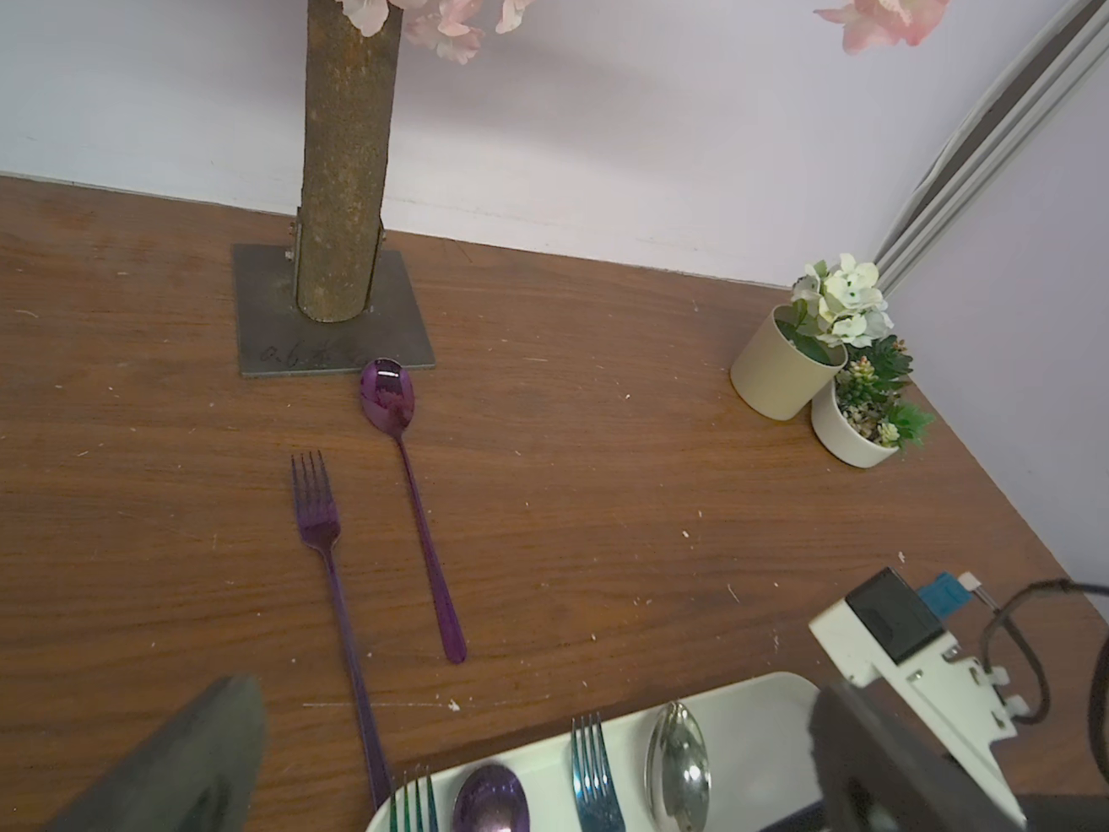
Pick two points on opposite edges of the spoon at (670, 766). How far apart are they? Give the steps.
Physical size ≈ 3.6 cm
Edges: (645, 766), (708, 766)
Size in pixels = 708 - 645 = 63 px
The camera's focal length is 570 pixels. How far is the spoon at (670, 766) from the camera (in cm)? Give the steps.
Depth = focal length * physical size / size in pixels = 570 * 3.6 / 63 = 32.6 cm
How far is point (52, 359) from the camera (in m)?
0.390
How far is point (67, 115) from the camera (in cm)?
48.1
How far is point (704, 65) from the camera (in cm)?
60.4
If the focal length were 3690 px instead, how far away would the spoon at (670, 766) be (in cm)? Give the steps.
Depth = focal length * physical size / size in pixels = 3690 * 3.6 / 63 = 210.9 cm
